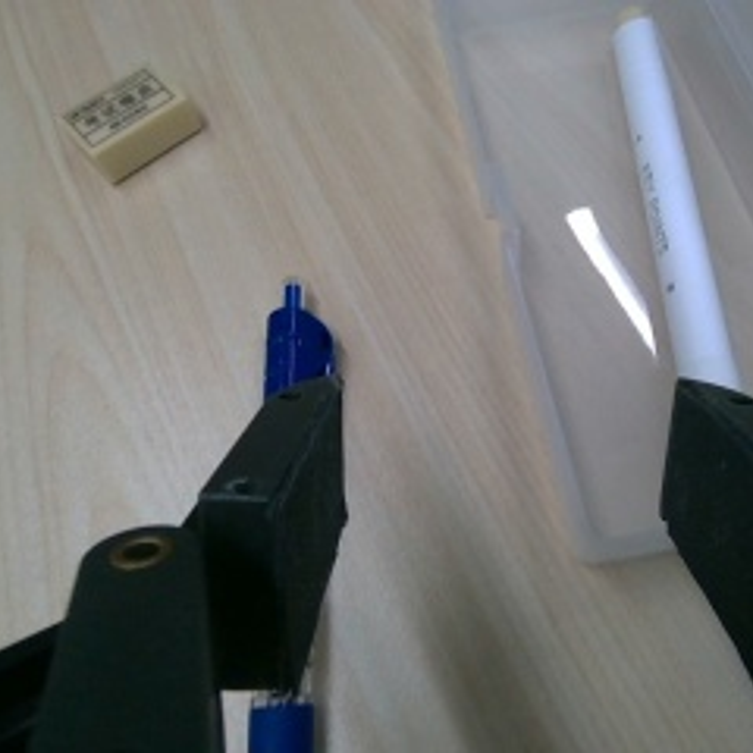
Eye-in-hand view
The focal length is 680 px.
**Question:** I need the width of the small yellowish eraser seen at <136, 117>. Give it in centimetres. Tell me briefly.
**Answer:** Close to 3.2 centimetres.

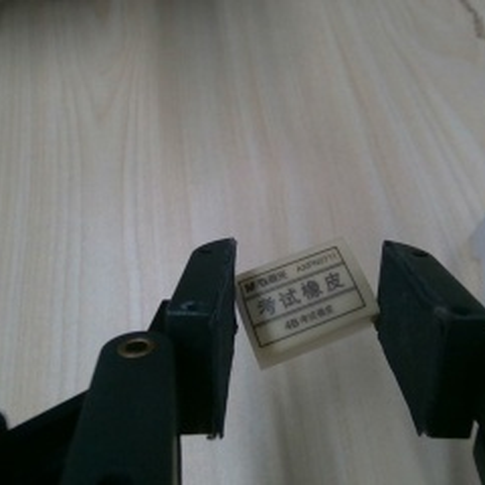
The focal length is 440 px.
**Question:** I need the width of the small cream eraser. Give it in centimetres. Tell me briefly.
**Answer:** Close to 2.6 centimetres.

